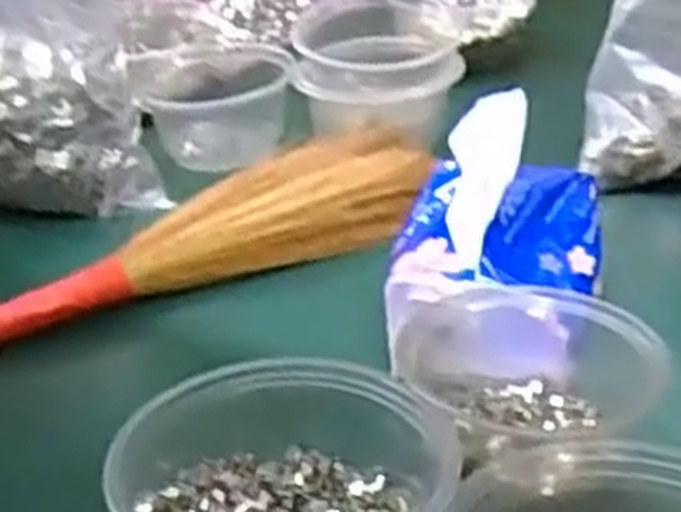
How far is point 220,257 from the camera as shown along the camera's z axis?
2.225 ft

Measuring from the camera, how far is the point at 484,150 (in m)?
0.61

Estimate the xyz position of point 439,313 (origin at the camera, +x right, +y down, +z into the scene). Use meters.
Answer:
(0.045, 0.027, 0.536)

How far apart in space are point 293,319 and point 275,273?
0.113 ft

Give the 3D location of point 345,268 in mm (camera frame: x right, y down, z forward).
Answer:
(3, 8, 704)

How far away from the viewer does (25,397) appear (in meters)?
0.65

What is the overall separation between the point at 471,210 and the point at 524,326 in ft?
0.21

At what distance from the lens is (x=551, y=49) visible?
0.93 m

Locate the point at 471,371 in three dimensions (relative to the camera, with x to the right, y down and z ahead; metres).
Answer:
(0.063, 0.056, 0.569)

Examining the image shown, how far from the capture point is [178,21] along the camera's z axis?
3.307ft

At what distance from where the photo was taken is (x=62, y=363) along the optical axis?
658 millimetres

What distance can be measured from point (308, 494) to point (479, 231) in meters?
0.16

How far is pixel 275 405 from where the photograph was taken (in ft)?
1.68

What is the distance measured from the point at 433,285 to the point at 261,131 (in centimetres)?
31.9

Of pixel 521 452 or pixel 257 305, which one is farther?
pixel 257 305

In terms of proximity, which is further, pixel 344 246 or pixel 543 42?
pixel 543 42

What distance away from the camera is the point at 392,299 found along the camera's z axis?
58.4 centimetres

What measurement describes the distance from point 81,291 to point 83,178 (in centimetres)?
13.5

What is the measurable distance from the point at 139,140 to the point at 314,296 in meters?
0.19

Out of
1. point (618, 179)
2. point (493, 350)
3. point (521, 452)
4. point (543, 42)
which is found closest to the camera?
point (521, 452)

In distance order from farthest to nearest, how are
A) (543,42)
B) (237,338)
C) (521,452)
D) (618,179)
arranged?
1. (543,42)
2. (618,179)
3. (237,338)
4. (521,452)

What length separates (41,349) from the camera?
655 mm
